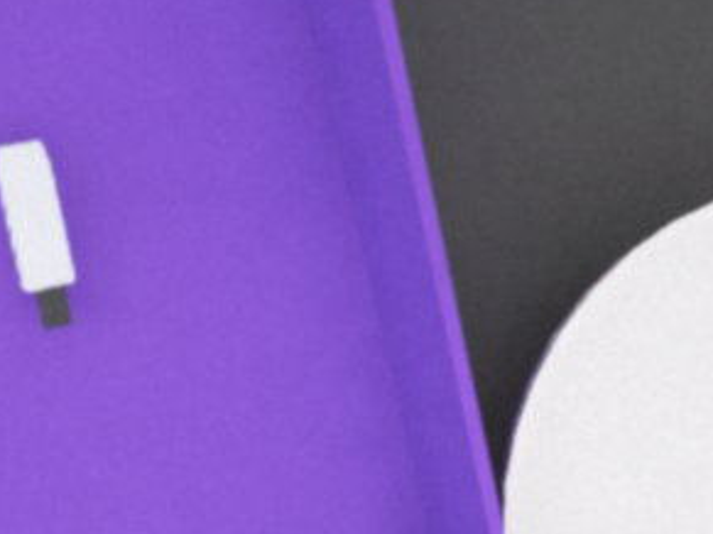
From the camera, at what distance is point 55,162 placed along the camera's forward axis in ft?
0.885

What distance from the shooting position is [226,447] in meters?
0.303

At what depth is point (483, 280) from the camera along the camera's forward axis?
0.334 meters

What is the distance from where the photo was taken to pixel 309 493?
1.040ft

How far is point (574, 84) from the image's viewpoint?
13.24 inches

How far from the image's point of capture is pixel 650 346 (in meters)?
0.360

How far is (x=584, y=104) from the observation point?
1.112 ft

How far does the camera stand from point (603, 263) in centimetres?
35.2
